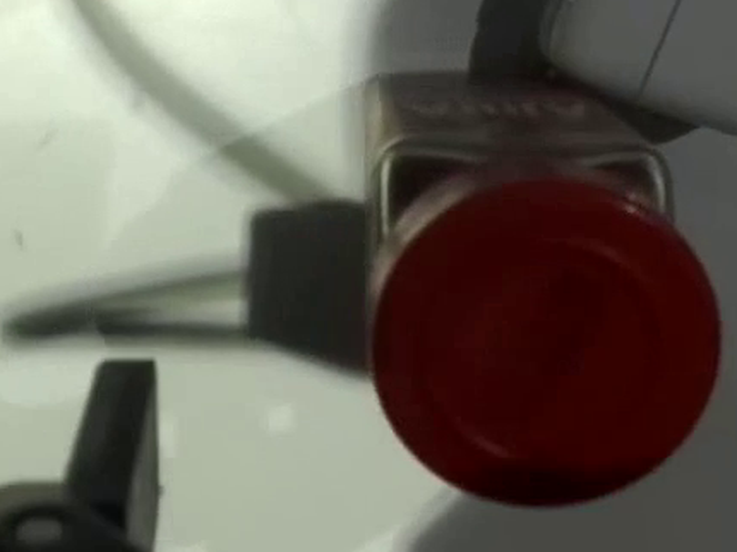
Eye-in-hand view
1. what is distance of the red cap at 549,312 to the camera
15.6 centimetres.
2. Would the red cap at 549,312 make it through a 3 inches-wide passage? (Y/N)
Y.
